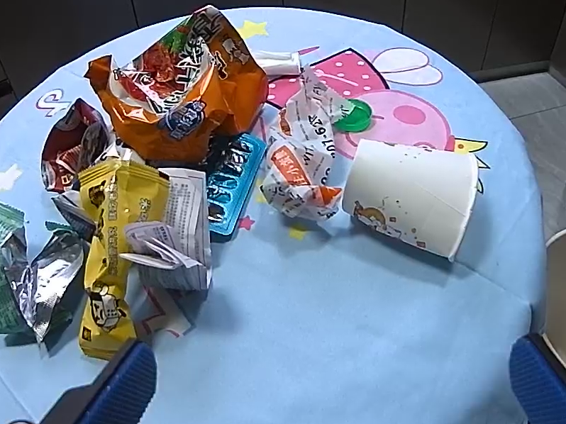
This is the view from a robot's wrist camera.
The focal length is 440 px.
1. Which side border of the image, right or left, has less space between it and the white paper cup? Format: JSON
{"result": "right"}
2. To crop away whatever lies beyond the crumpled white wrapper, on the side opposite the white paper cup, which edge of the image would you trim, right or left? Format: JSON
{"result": "left"}
